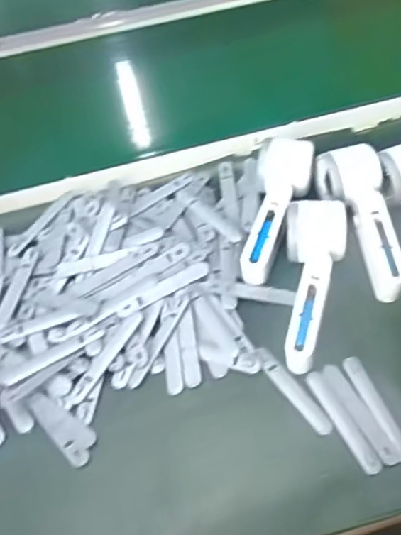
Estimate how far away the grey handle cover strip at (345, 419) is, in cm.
45.0
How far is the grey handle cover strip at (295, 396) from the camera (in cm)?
46.8
